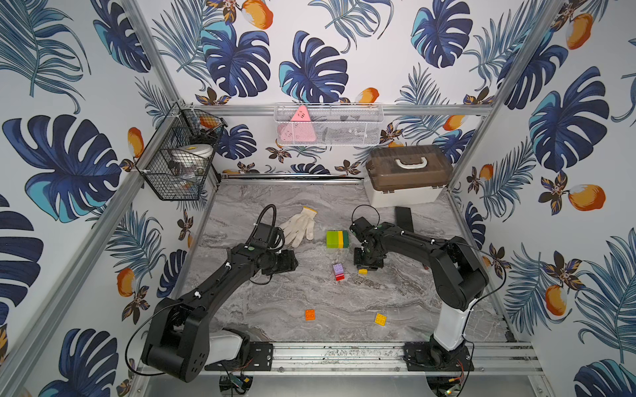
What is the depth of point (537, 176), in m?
0.77
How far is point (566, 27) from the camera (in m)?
0.69
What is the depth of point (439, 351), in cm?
66.2
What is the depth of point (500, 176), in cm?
92.8
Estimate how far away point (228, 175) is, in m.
1.33
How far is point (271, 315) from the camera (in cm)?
84.5
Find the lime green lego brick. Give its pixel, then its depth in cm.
(332, 237), 99.6 cm
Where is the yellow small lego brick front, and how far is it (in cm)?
(380, 319), 82.9 cm
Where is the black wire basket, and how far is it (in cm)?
(177, 161), 82.2 cm
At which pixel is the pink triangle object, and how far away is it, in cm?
(300, 130), 88.5 cm
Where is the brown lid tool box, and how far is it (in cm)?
(408, 174), 99.7 cm
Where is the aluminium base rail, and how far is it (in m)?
(250, 359), 0.751 m
